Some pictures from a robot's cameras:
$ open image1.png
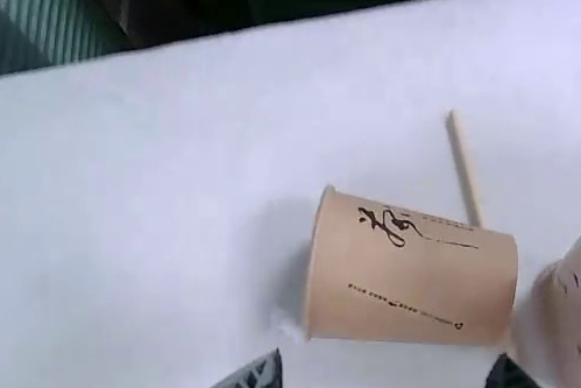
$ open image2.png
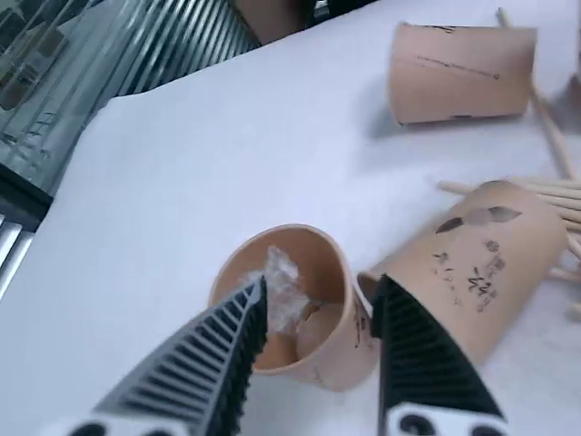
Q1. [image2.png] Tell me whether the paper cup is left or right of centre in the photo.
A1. right

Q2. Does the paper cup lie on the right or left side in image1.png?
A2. right

